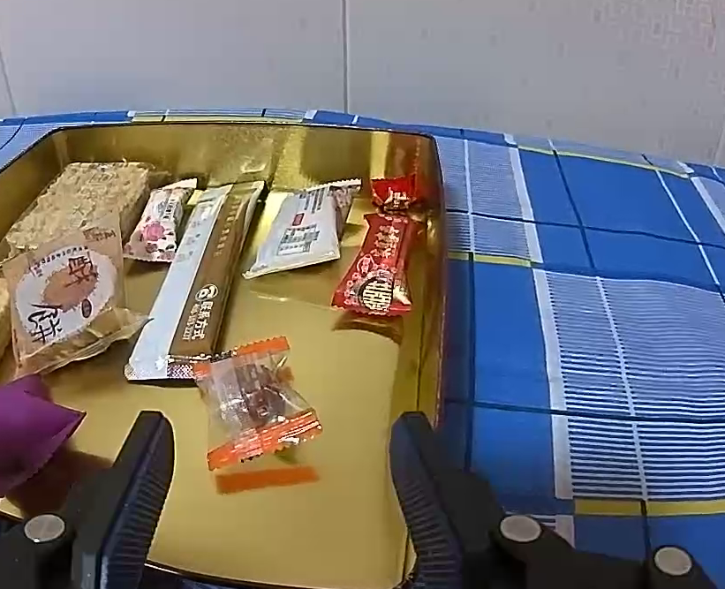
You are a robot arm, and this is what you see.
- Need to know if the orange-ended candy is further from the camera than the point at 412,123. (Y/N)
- N
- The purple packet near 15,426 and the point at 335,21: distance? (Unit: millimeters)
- 411mm
